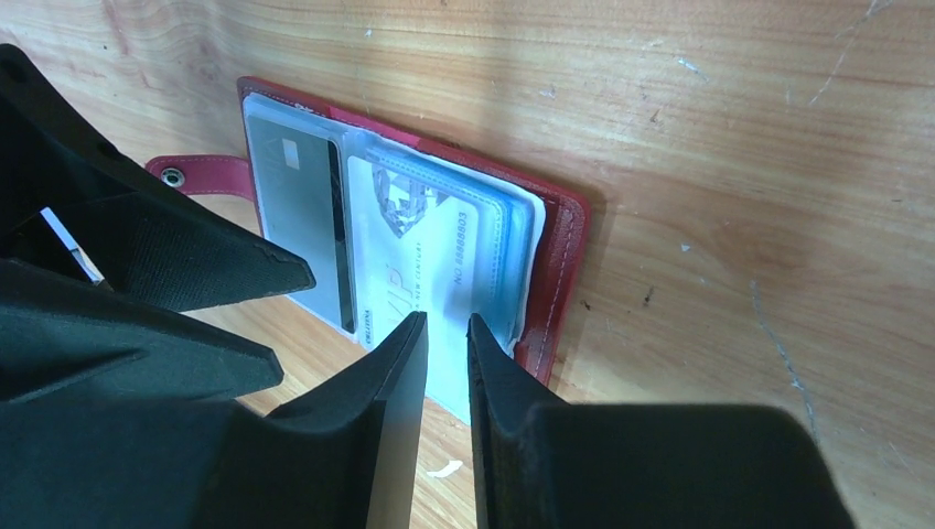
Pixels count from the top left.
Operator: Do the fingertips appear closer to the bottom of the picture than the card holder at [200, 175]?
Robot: Yes.
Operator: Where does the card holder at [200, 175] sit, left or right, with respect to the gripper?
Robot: The answer is left.
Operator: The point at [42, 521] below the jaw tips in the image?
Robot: Yes.
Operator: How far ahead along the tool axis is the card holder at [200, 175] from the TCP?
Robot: About 0.096 metres.
